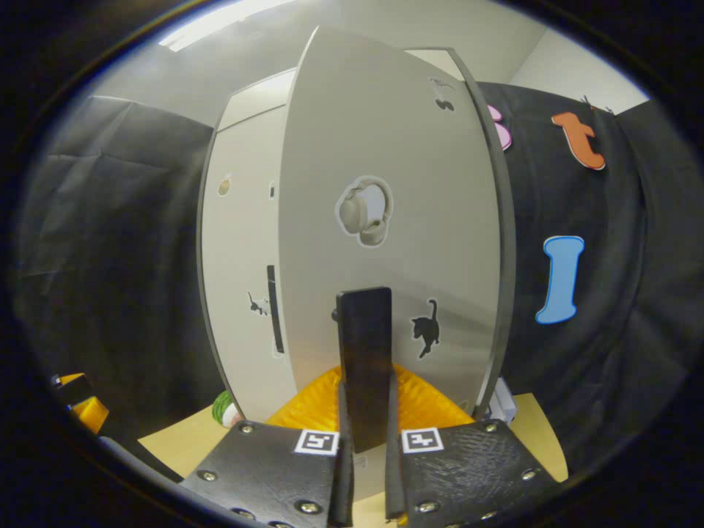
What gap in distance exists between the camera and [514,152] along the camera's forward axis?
0.523 metres

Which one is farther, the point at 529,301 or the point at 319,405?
the point at 529,301

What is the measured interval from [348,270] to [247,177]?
33.8 cm

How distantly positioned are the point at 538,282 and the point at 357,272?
0.672 metres

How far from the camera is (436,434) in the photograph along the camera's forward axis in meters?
0.060

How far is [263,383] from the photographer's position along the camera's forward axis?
0.398 m

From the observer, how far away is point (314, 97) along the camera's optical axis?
13.9 cm

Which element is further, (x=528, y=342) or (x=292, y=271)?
(x=528, y=342)

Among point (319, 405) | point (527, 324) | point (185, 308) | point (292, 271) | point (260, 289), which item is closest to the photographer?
point (319, 405)

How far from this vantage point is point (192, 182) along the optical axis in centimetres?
79.1

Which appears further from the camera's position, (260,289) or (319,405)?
(260,289)

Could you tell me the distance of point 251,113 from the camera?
0.371 m

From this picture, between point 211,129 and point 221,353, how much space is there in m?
1.116

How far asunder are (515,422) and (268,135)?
1.104m

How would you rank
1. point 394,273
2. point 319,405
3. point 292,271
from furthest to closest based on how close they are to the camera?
point 394,273 > point 292,271 > point 319,405

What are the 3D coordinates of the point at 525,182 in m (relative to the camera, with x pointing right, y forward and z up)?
(0.507, 0.524, 0.283)

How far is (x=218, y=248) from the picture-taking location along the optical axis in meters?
0.398

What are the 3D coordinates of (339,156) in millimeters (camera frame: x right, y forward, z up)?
(-10, 151, 85)

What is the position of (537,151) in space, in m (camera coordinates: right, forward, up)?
(0.570, 0.491, 0.413)

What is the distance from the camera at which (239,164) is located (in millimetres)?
376

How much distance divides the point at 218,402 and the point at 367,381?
78.0 cm

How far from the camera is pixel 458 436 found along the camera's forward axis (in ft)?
0.182

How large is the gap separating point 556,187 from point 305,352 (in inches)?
31.72
